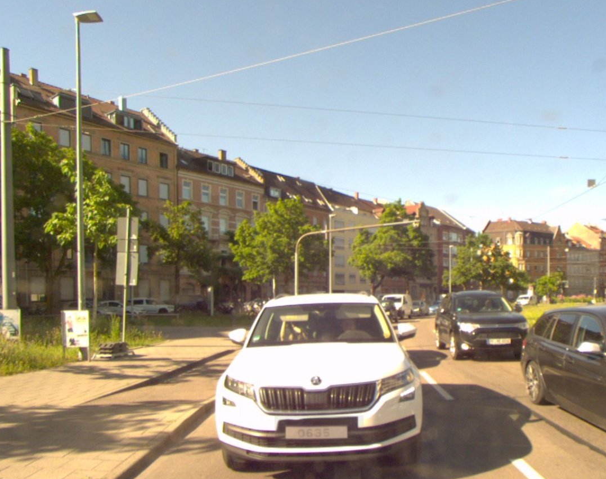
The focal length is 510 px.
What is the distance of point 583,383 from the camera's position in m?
5.07

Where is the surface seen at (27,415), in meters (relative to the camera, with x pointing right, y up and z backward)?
(-3.90, -2.55, -7.38)

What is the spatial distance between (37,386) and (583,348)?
934 centimetres

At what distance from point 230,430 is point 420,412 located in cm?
162

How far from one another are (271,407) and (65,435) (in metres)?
3.70

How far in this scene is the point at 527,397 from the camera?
6.89m

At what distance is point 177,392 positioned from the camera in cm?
967

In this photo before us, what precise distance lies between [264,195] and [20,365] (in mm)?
57664

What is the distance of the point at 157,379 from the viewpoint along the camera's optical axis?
1097cm

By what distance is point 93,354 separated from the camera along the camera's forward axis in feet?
47.2

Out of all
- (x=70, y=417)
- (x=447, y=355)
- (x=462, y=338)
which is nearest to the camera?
(x=70, y=417)

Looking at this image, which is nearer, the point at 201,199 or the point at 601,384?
the point at 601,384

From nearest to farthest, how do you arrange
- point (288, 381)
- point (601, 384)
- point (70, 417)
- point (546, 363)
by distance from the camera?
point (288, 381) → point (601, 384) → point (546, 363) → point (70, 417)

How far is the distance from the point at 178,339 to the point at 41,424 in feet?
47.3

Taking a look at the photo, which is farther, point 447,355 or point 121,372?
point 447,355

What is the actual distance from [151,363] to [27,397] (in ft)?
15.6

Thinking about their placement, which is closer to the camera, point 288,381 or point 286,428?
point 286,428

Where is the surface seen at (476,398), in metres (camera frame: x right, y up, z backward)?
(2.89, -2.60, -7.91)

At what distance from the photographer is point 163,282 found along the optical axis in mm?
56352

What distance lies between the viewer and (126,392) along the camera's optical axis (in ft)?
31.0

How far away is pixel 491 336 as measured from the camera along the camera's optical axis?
10934mm

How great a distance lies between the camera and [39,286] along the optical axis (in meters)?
47.2

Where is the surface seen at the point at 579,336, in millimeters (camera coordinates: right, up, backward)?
(3333, -1162, -5790)
